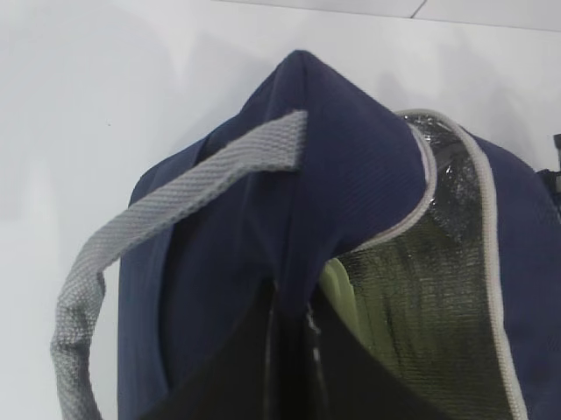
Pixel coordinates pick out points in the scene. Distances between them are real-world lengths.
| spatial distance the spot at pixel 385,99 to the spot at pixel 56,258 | 33.6 cm |
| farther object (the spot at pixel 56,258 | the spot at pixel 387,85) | the spot at pixel 387,85 |
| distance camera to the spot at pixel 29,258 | 30.9 cm |
